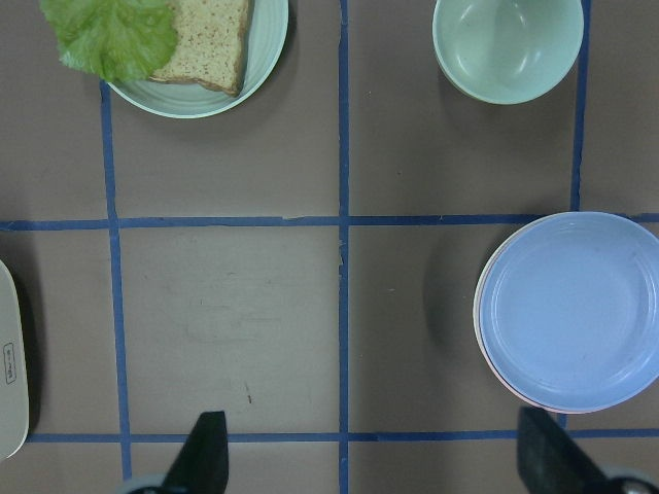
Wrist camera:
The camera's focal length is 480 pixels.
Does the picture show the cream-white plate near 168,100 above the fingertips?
Yes.
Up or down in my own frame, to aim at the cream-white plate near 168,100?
Up.
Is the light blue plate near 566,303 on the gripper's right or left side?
Right.
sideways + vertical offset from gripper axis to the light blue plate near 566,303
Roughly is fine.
0.23 m right and 0.04 m down.
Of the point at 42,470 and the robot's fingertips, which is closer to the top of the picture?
The robot's fingertips.
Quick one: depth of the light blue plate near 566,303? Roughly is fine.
0.50 m.
